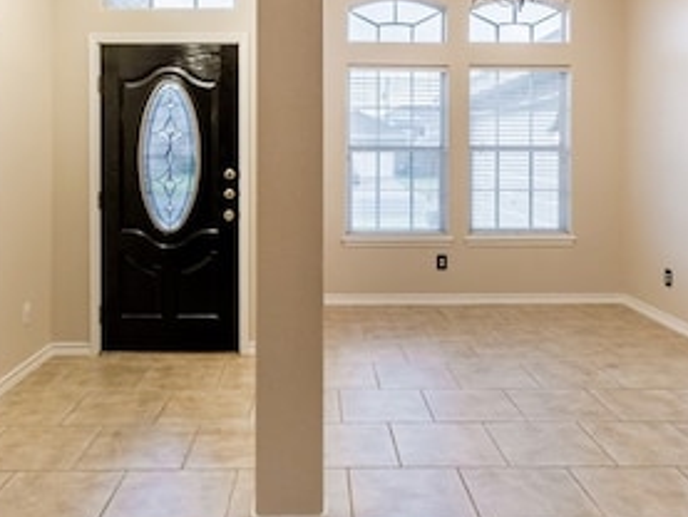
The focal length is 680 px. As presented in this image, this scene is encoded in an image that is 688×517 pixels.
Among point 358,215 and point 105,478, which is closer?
point 105,478

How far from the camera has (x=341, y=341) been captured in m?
5.06

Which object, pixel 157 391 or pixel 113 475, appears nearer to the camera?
pixel 113 475

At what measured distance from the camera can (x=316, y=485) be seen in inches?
98.8

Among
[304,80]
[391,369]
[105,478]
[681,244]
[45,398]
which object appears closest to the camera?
[304,80]

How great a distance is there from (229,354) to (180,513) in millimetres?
2028

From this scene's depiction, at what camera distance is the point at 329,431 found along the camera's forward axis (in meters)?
3.46

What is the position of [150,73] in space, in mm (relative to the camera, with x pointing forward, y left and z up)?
(4343, 1312, 1245)

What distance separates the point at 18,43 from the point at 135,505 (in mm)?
2714

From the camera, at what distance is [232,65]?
437cm

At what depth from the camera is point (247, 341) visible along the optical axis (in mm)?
4657

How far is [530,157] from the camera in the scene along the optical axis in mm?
6272

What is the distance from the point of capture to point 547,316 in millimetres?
5900

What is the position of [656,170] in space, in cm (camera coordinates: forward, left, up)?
(574, -249, 75)

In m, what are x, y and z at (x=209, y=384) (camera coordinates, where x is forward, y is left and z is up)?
(4.09, 0.81, -0.72)

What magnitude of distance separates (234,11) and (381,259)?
2666 millimetres

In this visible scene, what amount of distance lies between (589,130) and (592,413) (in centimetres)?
321

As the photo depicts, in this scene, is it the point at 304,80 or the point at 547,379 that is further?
the point at 547,379

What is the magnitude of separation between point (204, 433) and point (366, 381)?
3.79 feet

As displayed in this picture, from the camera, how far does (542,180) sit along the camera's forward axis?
20.7 ft

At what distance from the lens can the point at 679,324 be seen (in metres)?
5.54

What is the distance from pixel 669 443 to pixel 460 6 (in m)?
3.97

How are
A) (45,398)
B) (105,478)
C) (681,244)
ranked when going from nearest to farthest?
(105,478) → (45,398) → (681,244)
